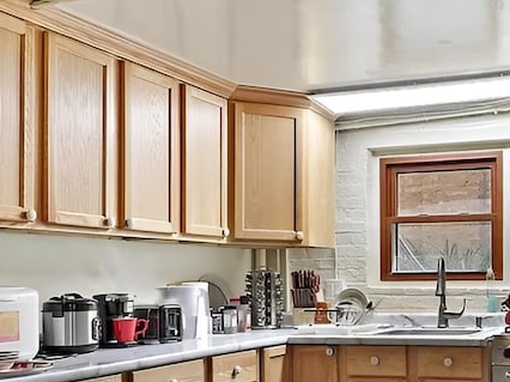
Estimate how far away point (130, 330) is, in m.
3.803
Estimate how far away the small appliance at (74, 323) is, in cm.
343.9
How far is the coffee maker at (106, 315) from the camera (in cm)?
380.9
